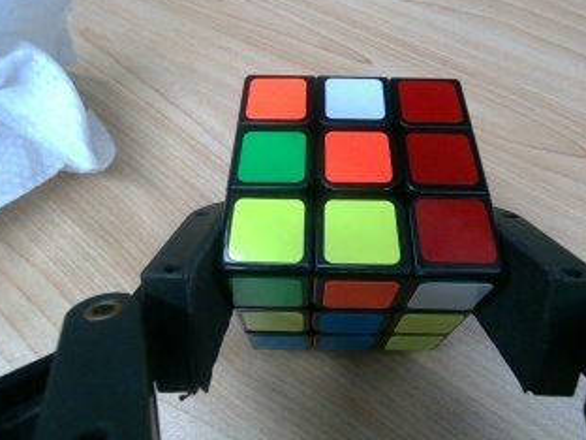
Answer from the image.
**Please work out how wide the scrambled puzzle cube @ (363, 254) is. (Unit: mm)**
48 mm.

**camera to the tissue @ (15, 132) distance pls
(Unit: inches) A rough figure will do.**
6 in.

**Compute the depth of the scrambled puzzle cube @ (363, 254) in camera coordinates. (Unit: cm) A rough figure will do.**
7 cm.

